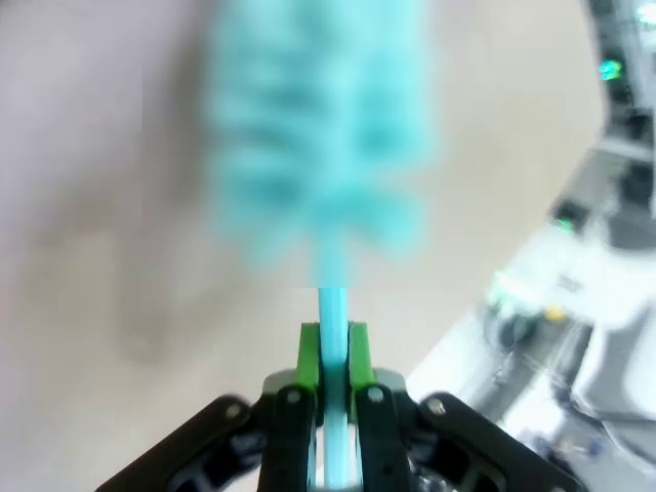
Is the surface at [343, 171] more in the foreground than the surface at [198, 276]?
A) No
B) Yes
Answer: B
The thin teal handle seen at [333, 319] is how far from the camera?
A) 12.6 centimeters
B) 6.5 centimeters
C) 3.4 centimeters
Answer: A
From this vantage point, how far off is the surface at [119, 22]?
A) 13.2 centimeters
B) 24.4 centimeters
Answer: A
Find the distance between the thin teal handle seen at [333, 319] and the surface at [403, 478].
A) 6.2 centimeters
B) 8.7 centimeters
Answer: A
